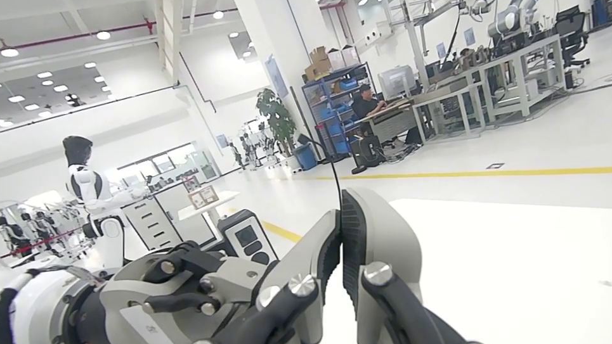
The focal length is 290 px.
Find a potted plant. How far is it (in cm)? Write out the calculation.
Pixel: (269, 104)
Edges: (261, 91), (293, 145)
Size in pixels = sqrt((293 - 261)^2 + (145 - 91)^2) = 63 px
Real size ≈ 121.3 cm
Distance from the camera = focal length * real size / size in pixels = 290 * 121.3 / 63 = 558.4 cm
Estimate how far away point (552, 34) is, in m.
3.696
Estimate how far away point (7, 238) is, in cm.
446.4
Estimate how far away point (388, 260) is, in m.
0.097
